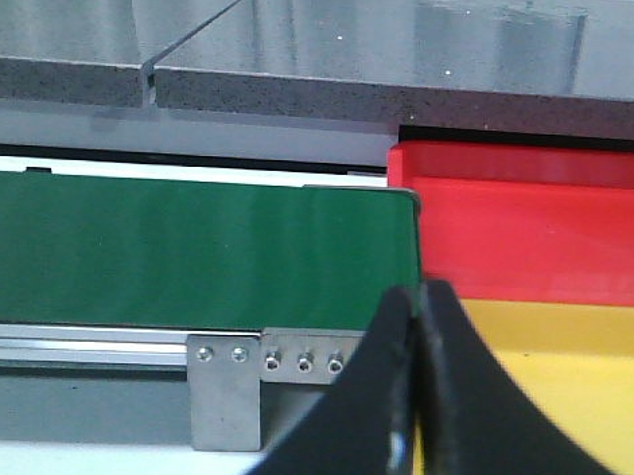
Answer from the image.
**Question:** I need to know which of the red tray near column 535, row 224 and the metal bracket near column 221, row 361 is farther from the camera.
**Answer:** The red tray

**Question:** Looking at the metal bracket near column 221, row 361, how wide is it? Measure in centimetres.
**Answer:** 3 cm

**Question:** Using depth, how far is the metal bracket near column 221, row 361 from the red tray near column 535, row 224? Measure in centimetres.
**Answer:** 32 cm

